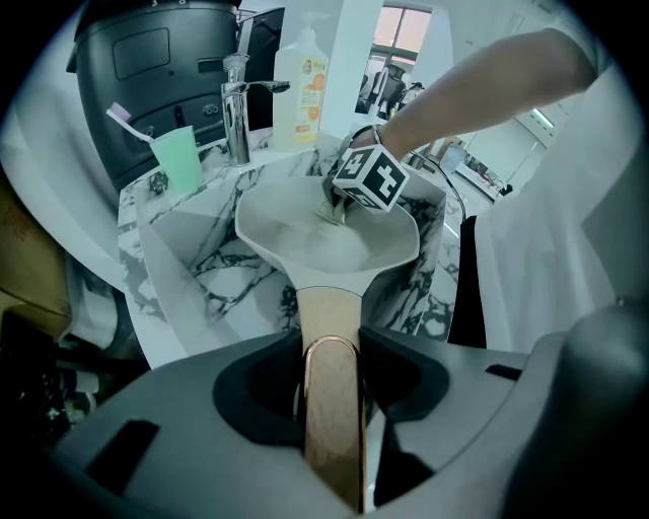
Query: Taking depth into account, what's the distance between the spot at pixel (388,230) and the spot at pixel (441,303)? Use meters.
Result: 0.225 meters
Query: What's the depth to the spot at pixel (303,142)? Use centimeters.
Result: 30.7 centimeters
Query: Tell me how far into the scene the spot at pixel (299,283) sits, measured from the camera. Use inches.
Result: 5.1 inches
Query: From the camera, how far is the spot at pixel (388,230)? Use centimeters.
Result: 30.9 centimeters
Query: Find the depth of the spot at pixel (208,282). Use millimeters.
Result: 250 millimeters
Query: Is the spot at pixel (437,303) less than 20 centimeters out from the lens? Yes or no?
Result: yes
